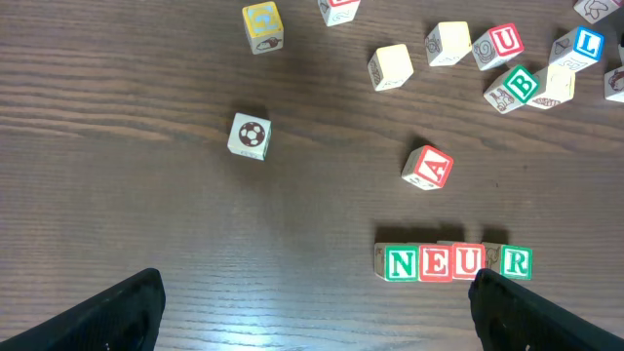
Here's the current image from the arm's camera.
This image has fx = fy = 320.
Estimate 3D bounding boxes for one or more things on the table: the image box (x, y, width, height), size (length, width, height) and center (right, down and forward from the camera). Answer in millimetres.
- wooden letter block: [374, 243, 45, 39], [32, 30, 30], [72, 76, 279] mm
- wooden letter block: [402, 145, 51, 45], [33, 32, 31], [104, -6, 293] mm
- wooden letter block: [369, 44, 44, 48], [32, 31, 32], [73, -100, 302] mm
- wooden letter block: [425, 21, 47, 45], [33, 30, 32], [134, -128, 312] mm
- wooden letter block: [484, 65, 55, 49], [33, 31, 31], [197, -86, 314] mm
- wooden letter block: [527, 65, 48, 44], [34, 33, 31], [238, -88, 319] mm

